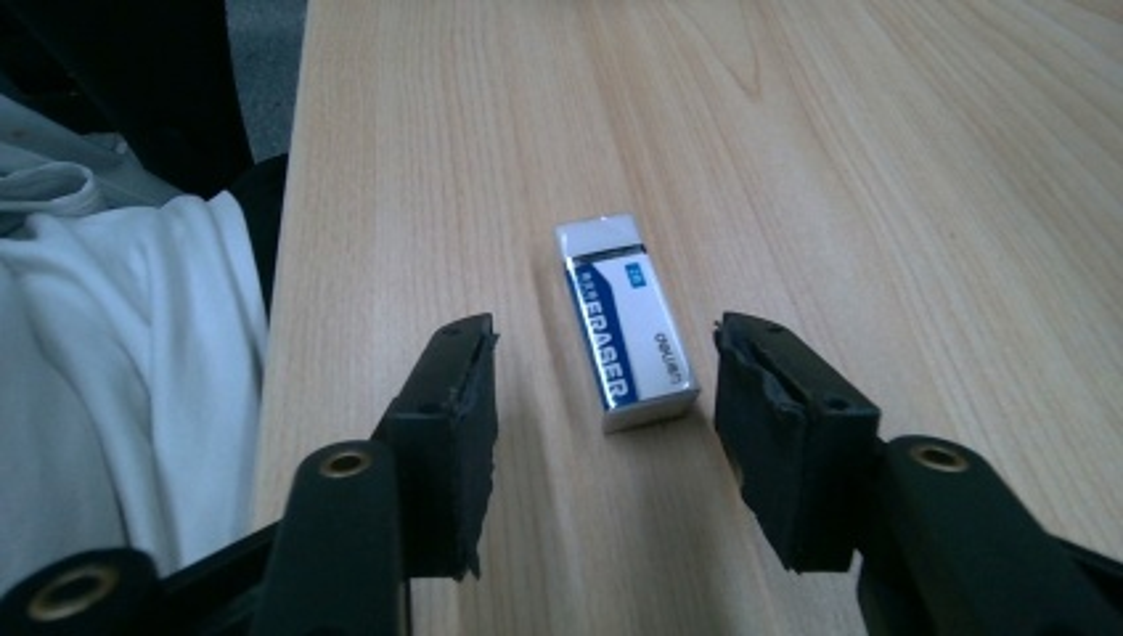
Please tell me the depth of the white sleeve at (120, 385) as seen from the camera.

16.6 cm

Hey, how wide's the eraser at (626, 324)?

1.7 cm

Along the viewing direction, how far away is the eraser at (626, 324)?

10.6 cm

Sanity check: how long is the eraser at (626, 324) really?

4.3 cm

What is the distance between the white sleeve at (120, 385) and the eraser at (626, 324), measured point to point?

15.3 cm

